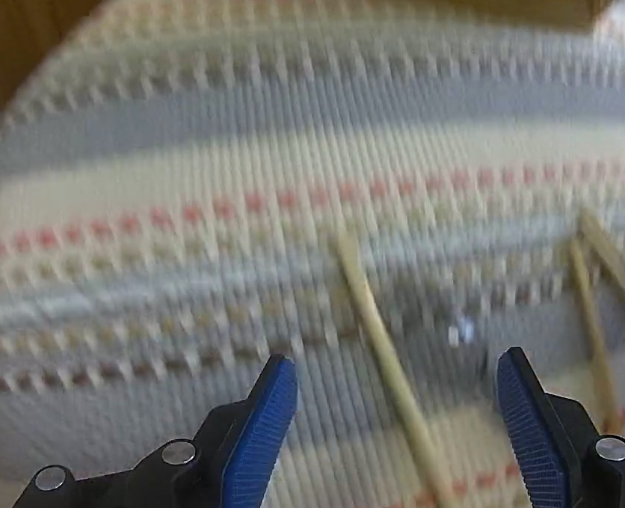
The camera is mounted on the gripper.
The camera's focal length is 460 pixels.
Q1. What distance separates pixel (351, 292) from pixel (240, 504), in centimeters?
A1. Just about 10.6 cm.

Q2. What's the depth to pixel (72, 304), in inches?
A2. 6.4 in or so.

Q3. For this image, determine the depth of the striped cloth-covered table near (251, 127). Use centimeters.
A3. It's roughly 19.5 cm from the lens.

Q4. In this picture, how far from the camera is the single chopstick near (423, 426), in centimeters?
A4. Close to 15.9 cm.

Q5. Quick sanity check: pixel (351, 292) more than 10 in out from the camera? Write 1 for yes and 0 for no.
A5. 0

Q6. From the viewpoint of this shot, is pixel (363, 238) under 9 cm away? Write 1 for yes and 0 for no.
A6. 0

